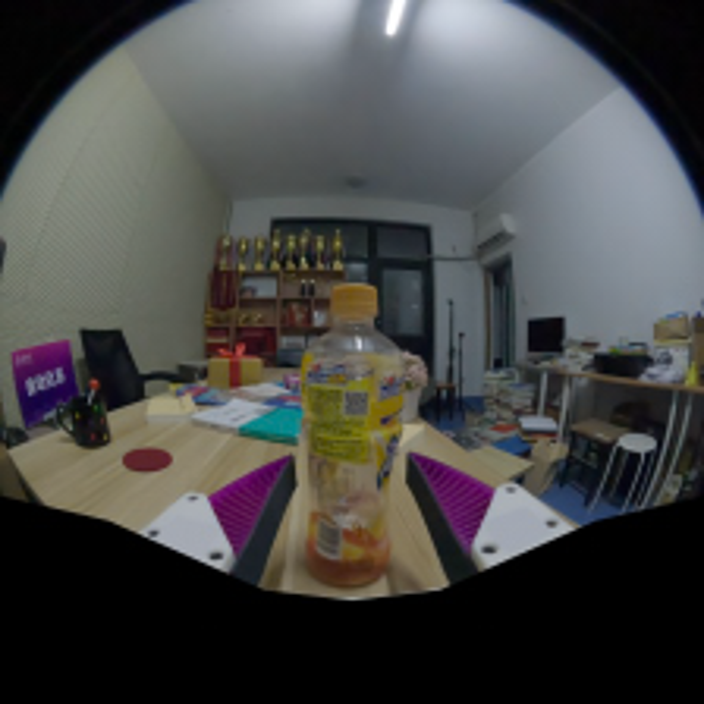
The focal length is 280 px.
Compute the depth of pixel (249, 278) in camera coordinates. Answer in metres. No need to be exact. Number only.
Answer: 3.4
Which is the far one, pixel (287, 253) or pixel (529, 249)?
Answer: pixel (287, 253)
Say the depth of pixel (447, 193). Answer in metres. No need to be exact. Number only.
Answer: 3.3
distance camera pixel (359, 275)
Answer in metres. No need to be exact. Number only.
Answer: 3.8
